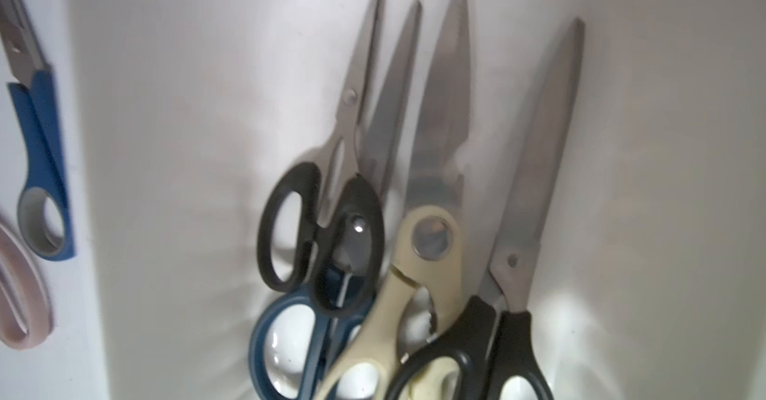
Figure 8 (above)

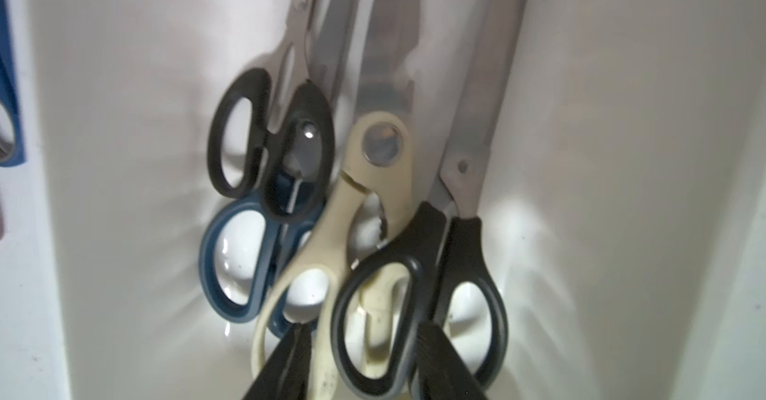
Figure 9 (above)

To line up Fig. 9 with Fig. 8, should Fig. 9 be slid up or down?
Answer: down
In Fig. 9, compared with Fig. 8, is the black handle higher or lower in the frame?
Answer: higher
